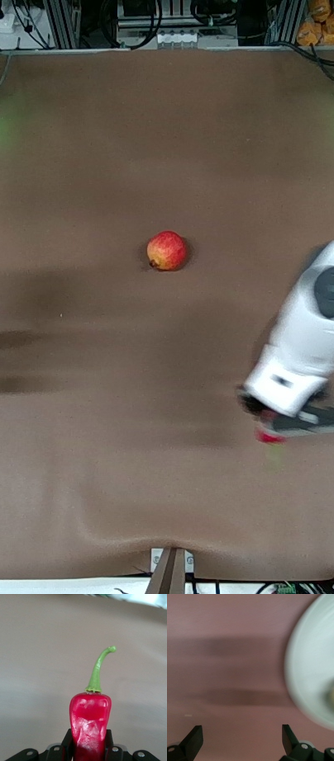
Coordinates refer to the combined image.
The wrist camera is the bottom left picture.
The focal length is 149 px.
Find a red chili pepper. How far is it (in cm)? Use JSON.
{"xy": [90, 718], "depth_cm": 12.4}
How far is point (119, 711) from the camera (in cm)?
29.2
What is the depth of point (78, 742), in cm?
12.6
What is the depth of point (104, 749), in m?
0.127
